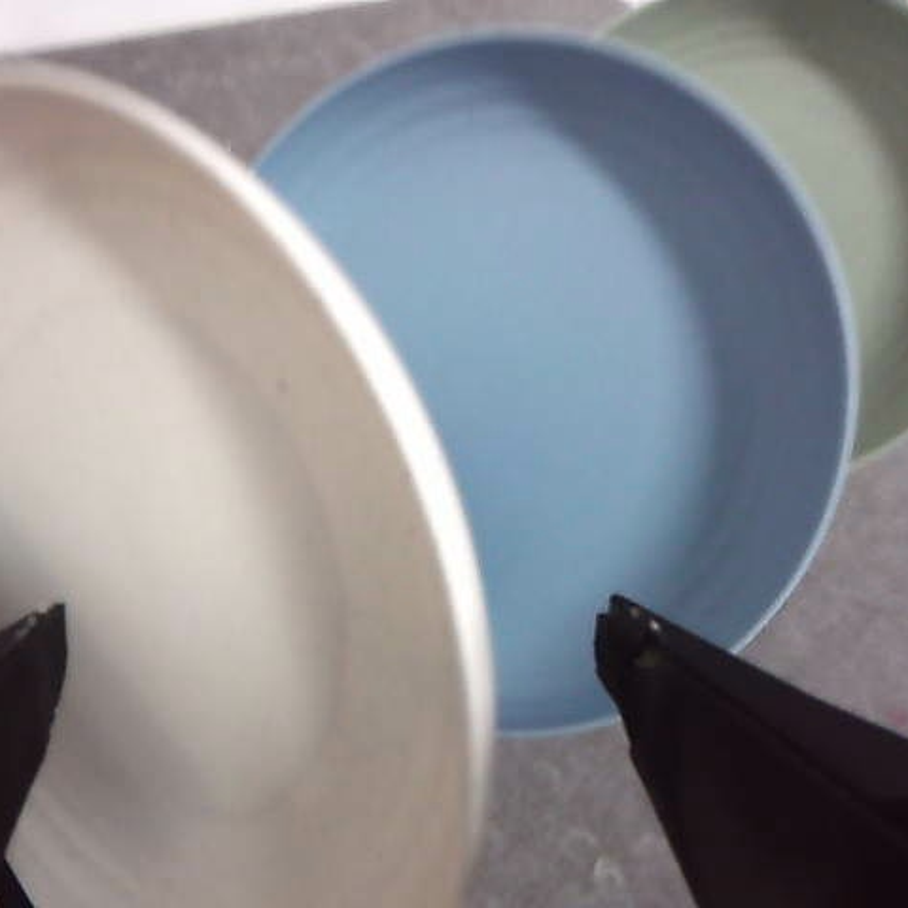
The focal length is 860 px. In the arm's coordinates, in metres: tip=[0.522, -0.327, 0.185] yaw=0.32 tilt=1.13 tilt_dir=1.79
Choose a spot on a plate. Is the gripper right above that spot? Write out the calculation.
Plate: at (596, 275)
Spot straight below the gripper: (259, 818)
Error right in the image ≈ 0.081 m
Error up in the image ≈ 0.139 m
Image right, in the arm's axes = (cos(yaw), sin(yaw)) = (cos(0.32), sin(0.32)) = (0.949, 0.315)
Image up, in the arm's axes = (-sin(yaw), cos(yaw)) = (-0.315, 0.949)
Move = error right × image right + error up × image up = 0.081 × (0.949, 0.315) + 0.139 × (-0.315, 0.949) = (0.033, 0.157) m
New position = tip + move = (0.522, -0.327) + (0.033, 0.157) = (0.555, -0.170) m
Distance to move = √(0.033² + 0.157²) = 0.160 m
Lined up (within 0.02 m)? 0.160 ≥ 0.02, so no
